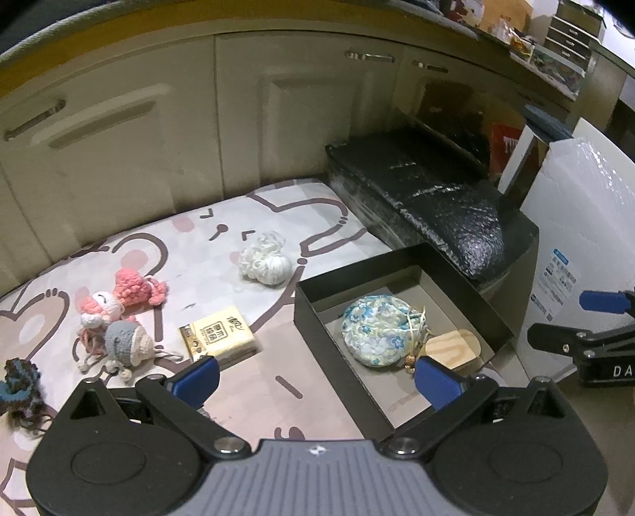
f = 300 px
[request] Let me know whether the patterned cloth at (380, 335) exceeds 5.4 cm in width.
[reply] yes
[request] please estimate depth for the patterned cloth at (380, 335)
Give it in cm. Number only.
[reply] 31.6
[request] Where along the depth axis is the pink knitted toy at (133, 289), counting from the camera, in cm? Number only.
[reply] 31.6
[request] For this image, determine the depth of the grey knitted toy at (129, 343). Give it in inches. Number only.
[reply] 10.6
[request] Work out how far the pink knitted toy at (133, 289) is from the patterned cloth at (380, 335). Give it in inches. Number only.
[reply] 11.8
